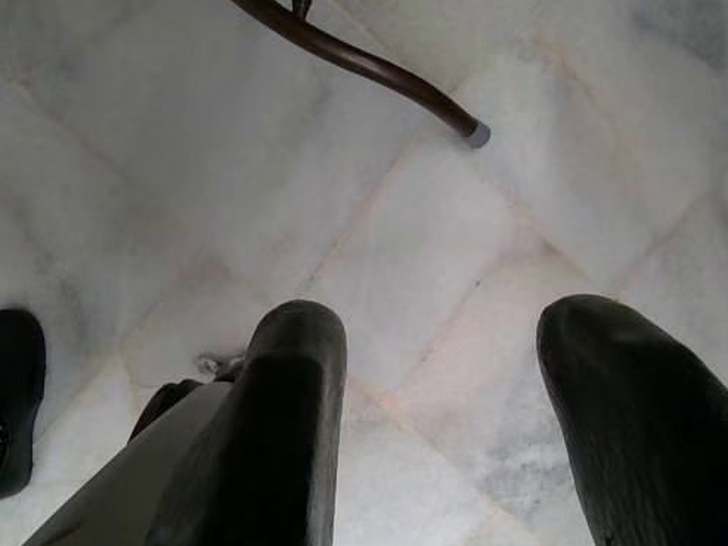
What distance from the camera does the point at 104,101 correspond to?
616mm

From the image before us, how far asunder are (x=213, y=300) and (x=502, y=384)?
0.318 meters

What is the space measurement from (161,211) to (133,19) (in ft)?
0.655

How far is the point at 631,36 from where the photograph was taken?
65.8 cm

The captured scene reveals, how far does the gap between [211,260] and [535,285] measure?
34.2cm

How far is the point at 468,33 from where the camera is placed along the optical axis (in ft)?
2.118

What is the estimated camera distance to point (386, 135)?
2.085 ft

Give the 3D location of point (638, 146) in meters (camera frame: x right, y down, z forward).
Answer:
(0.296, -0.136, 0.655)

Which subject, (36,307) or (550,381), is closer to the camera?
(550,381)

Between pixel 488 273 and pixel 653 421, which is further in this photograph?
pixel 488 273

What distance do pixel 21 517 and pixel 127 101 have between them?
44.3 cm

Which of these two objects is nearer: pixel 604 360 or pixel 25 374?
pixel 604 360

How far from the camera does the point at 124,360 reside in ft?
1.996

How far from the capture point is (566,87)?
2.137ft

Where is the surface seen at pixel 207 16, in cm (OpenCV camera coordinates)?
(-16.2, -26.5, 62.5)

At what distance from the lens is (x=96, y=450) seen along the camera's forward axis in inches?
23.81

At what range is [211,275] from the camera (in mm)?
619

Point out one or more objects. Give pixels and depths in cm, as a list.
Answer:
- floor (470, 216): 63.9 cm
